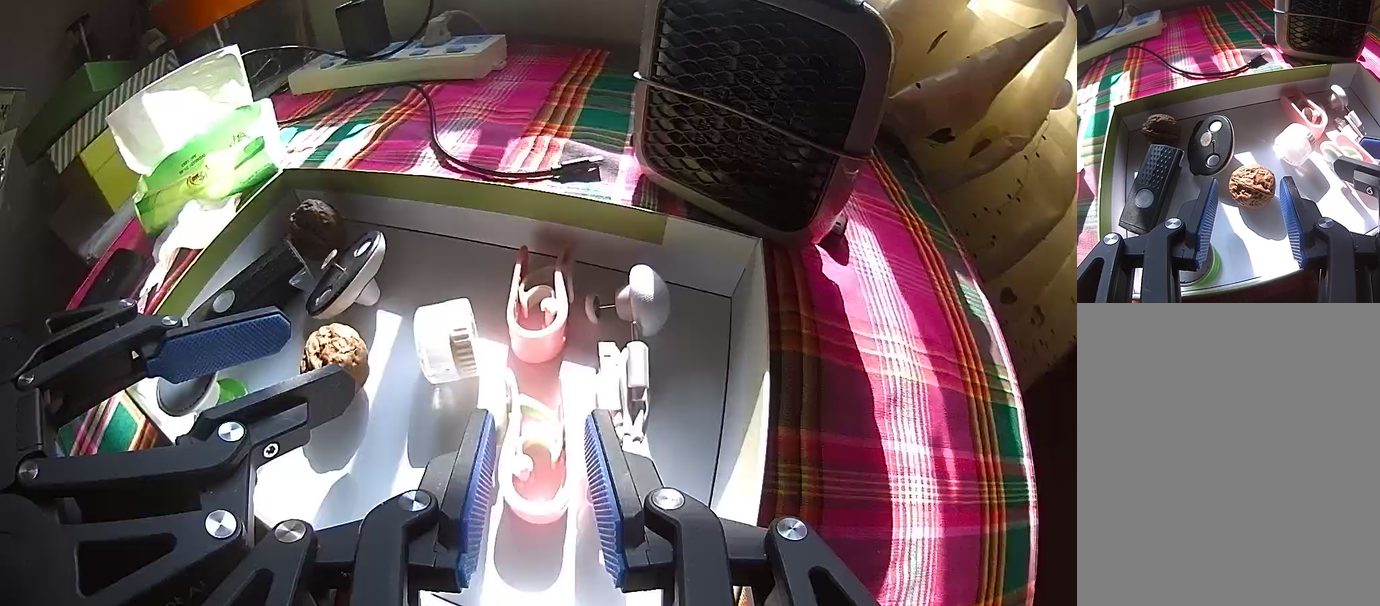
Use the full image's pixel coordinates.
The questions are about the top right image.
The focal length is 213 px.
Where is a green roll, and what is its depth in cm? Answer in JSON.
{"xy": [1210, 270], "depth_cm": 8.7}
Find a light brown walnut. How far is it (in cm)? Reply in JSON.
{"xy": [1252, 186], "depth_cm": 12.4}
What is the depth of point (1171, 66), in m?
0.235
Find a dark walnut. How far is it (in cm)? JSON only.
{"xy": [1161, 128], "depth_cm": 15.0}
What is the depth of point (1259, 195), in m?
0.125
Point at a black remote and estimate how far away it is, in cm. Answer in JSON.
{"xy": [1154, 183], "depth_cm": 12.4}
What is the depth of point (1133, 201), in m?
0.115
